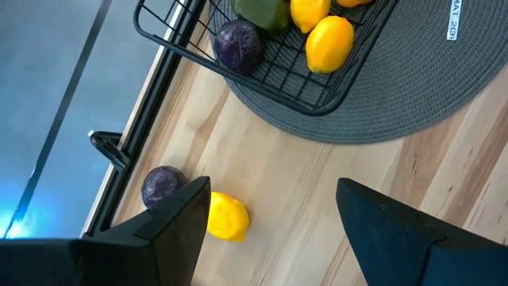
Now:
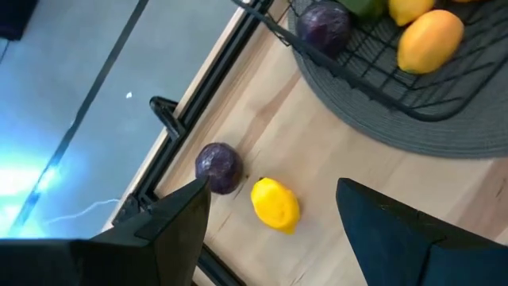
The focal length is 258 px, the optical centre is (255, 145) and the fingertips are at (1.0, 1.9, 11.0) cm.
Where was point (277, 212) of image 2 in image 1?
[225, 223]
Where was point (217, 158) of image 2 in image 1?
[160, 182]
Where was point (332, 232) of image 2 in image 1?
[281, 233]
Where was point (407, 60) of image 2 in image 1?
[314, 64]
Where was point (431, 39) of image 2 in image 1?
[328, 42]
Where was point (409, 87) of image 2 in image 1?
[325, 86]
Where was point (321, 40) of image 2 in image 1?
[236, 57]
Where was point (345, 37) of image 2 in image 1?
[258, 51]
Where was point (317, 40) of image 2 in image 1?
[232, 57]
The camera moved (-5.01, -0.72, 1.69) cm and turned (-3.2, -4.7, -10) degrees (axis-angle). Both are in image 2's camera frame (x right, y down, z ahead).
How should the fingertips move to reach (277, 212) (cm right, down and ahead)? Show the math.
In image 1: (225, 223)
Lens distortion: small
With the camera's turn undone = (225, 223) rotated by (3.2, 4.7, 10) degrees = (235, 203)
Shift in x = 235 - 277 = -42 px
Pixels from centre = 235 - 255 = -20 px
Depth = (focal length · move right - pixels from centre · move ahead) / shift = (258 · (-5.01) - (-20) · 1.69) / (-42) = (-1292.58 - (-33.8)) / (-42) = -1258.78 / (-42) = 30.0 cm
Right of the camera = (x - centre x) · depth / focal length = (277 - 255) · 30.0 / 258 = 2.6 cm
Down from the camera = (y - centre y) · depth / focal length = (212 - 145) · 30.0 / 258 = 7.8 cm
Offset = (right, down, depth) - fingertips = (2.6, 7.8, 30.0) - (1.0, 1.9, 11.0) = (1.6, 5.9, 19.0) cm
If I closed now, would that point be between the fingertips? no
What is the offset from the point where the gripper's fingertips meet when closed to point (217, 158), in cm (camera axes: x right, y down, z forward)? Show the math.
In image 1: (160, 182)
Lens distortion: small
With the camera's turn undone = (160, 182) rotated by (3.2, 4.7, 10) degrees = (180, 152)
Shift in x = 180 - 217 = -37 px
Pixels from centre = 180 - 255 = -75 px
Depth = (focal length · move right - pixels from centre · move ahead) / shift = (258 · (-5.01) - (-75) · 1.69) / (-37) = (-1292.58 - (-126.75)) / (-37) = -1165.83 / (-37) = 31.5 cm
Right of the camera = (x - centre x) · depth / focal length = (217 - 255) · 31.5 / 258 = -4.6 cm
Down from the camera = (y - centre y) · depth / focal length = (158 - 145) · 31.5 / 258 = 1.6 cm
Offset = (right, down, depth) - fingertips = (-4.6, 1.6, 31.5) - (1.0, 1.9, 11.0) = (-5.6, -0.3, 20.5) cm
If I closed now, would that point be between the fingertips? no
